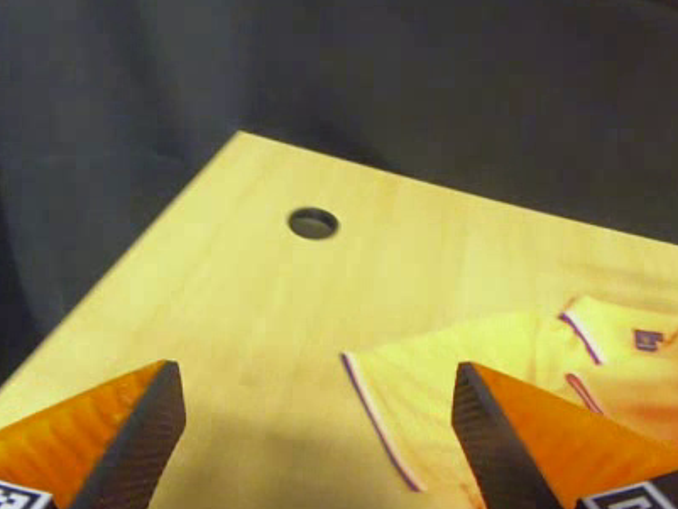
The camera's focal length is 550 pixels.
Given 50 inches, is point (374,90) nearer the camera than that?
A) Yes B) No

A

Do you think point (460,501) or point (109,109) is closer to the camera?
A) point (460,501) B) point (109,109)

A

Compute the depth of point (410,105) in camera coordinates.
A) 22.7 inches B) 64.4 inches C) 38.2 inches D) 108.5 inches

A

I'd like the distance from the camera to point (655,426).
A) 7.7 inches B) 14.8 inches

B

